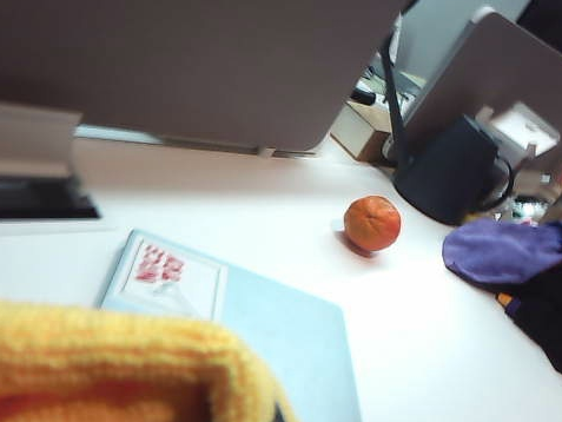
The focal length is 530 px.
Input: Please check if the orange fruit at pixel (374, 223)'s width goes beyond 20 centimeters. (Y/N)
Output: N.
Input: From this vantage point, how far off is the yellow rag at pixel (72, 397) (centimeters)? Number only.
Output: 8.9
Input: Please tell me whether the orange fruit at pixel (374, 223) or the black kettle at pixel (454, 172) is farther from the camera.
Output: black kettle
